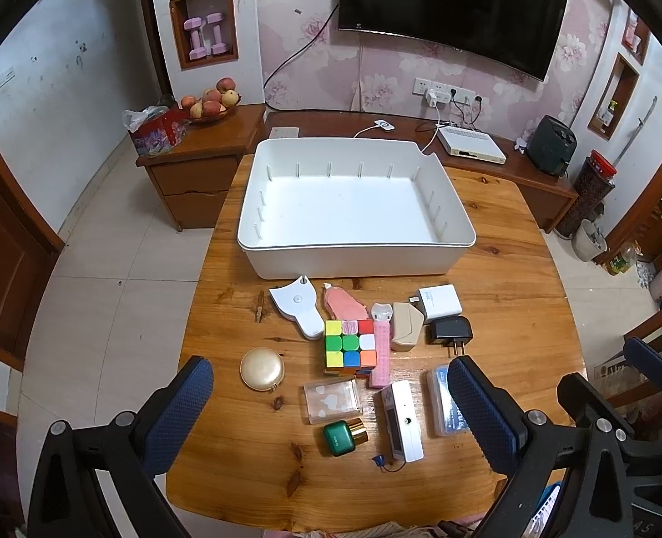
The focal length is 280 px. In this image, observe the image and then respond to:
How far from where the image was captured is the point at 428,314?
1.132 ft

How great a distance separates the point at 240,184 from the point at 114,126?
2.17m

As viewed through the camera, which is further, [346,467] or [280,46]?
[280,46]

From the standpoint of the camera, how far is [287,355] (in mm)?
333

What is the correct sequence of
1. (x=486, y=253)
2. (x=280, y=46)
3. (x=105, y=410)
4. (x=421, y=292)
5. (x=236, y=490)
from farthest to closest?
(x=280, y=46), (x=105, y=410), (x=486, y=253), (x=421, y=292), (x=236, y=490)

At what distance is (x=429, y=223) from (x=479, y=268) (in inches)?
4.66

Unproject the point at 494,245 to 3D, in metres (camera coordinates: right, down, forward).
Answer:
(0.302, -0.045, 0.452)

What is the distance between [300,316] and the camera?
34.5 centimetres

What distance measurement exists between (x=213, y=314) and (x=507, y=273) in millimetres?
476

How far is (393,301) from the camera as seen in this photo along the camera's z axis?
0.38m

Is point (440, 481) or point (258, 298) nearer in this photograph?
point (440, 481)

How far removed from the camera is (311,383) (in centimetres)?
30.7

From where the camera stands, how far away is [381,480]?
0.25 m

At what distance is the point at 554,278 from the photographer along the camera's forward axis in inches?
16.60

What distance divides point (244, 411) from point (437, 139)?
4.386 feet

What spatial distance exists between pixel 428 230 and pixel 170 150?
976 millimetres

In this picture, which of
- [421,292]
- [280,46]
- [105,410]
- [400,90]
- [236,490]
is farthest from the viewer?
[400,90]

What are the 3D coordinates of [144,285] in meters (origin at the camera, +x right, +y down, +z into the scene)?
(-0.874, 0.069, 1.105)

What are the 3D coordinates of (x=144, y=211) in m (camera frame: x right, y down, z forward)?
(-1.098, -0.350, 1.361)

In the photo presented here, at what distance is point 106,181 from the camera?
5.065ft

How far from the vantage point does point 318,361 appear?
33.1 centimetres

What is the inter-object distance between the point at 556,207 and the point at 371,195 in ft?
4.82

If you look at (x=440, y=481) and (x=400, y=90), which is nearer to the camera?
(x=440, y=481)
